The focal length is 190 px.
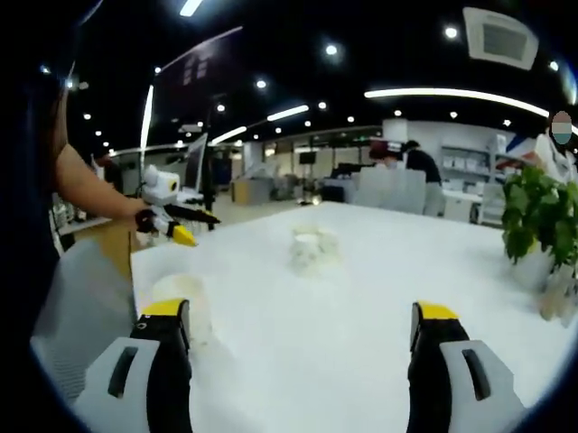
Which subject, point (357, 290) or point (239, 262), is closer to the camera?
point (357, 290)

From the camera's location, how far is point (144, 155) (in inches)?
177.91

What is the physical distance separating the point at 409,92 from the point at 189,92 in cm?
349.1

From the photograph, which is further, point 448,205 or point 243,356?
point 448,205

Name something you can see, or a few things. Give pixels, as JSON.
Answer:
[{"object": "single cup", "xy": [177, 296]}, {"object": "potted green plant", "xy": [533, 217]}]

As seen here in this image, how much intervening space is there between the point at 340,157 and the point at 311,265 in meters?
5.548

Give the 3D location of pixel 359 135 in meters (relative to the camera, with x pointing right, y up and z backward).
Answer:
(1.844, 2.498, -5.135)

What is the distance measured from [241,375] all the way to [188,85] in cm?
95.4

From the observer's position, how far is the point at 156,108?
642mm

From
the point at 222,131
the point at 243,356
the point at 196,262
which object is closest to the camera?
the point at 243,356

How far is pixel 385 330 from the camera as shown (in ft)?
0.767

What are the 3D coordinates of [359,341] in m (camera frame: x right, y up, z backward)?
(0.088, -0.174, -0.222)

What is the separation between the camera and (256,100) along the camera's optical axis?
384.9 centimetres

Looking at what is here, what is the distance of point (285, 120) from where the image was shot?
5.312 metres

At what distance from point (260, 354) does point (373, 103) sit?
5146 millimetres

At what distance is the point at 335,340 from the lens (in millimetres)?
229

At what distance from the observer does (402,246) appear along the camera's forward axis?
0.543m

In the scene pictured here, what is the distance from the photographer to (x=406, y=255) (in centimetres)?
47.6
